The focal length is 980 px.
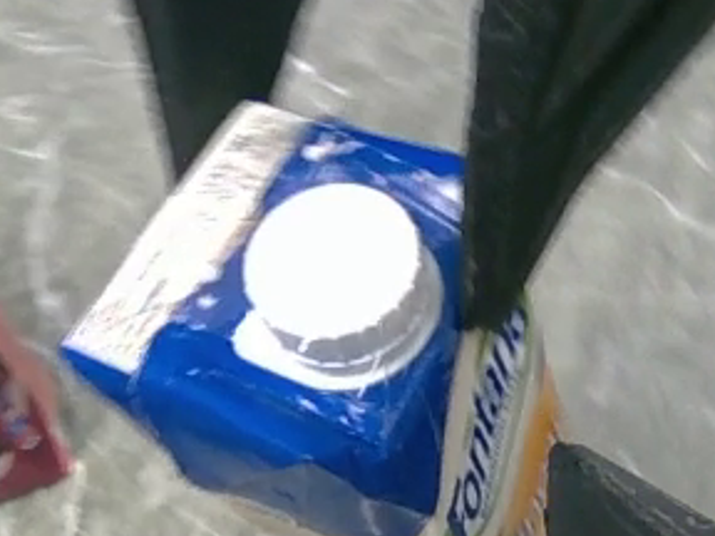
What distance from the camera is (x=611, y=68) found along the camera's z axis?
17.1 cm

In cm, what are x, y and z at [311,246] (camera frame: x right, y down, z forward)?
(-0.8, -0.3, 15.7)

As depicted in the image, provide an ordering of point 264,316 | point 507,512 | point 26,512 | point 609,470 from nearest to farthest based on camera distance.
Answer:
point 609,470
point 264,316
point 507,512
point 26,512

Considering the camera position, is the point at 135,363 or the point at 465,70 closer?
the point at 135,363

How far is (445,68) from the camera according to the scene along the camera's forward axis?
23.59 inches

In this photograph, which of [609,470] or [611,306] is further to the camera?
[611,306]

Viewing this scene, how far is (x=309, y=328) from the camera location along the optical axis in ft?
0.490

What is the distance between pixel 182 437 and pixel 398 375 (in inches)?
1.56

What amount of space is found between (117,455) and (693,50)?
1.159ft

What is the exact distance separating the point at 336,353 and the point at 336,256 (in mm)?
15

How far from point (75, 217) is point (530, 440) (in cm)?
43.6

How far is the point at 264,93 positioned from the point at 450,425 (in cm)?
8.2

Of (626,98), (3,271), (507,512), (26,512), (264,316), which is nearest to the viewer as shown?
(264,316)

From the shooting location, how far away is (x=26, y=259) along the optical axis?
56.5cm

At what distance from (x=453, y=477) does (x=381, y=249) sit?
46 mm

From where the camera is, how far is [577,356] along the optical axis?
1.441ft

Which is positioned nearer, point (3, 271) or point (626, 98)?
point (626, 98)

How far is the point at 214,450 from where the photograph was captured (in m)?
0.163

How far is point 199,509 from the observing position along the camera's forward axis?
0.425 meters

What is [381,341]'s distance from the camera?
5.99 inches

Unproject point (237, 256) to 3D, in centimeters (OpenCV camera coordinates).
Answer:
(-2.1, -0.2, 17.2)

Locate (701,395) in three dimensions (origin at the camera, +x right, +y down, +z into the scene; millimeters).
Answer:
(144, 54, 413)

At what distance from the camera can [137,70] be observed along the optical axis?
2.200ft
